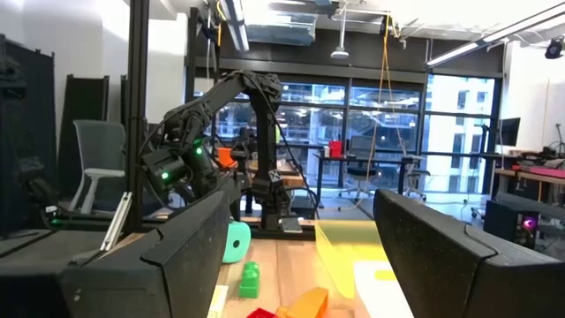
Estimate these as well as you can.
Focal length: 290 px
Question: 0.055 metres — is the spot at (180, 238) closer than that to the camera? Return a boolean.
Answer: False

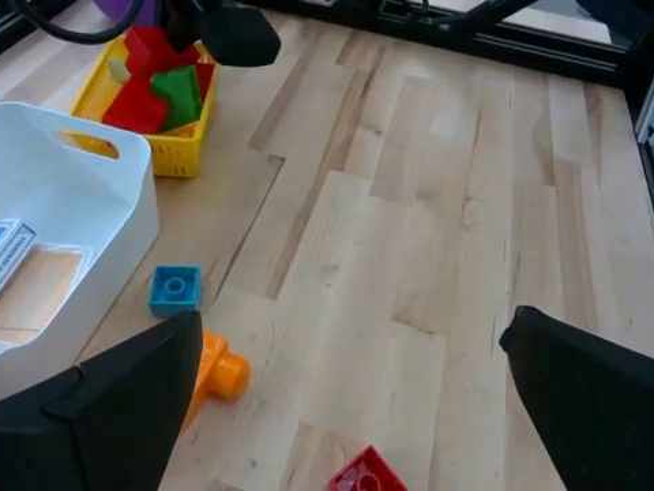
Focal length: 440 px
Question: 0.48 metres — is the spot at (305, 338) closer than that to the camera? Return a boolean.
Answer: True

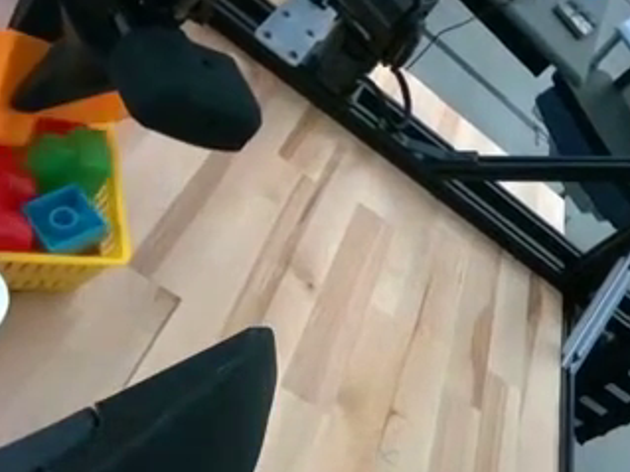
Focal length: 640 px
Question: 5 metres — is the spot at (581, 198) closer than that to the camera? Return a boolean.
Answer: True

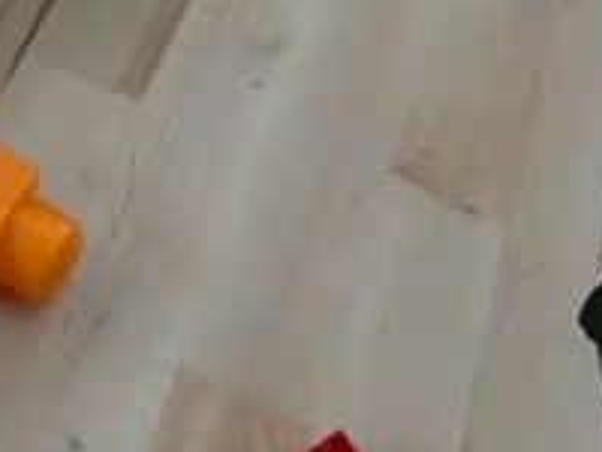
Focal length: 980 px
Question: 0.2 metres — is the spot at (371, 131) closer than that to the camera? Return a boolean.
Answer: False

